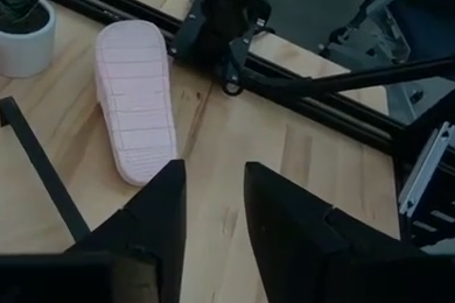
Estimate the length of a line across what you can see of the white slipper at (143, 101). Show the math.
True span ≈ 8.7 cm
Edges: (102, 106), (169, 99)
Span in the image = √((169 - 102)² + (106 - 99)²) = 67 px
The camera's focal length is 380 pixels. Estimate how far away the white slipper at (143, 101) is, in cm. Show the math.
Depth = focal length × true span / span in the image = 380 × 8.7 / 67 = 49.3 cm
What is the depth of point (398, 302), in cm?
4.2
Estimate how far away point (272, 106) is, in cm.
63.7
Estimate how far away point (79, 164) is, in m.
0.46
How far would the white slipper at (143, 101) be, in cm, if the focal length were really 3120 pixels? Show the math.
Depth = focal length × true span / span in the image = 3120 × 8.7 / 67 = 405.1 cm
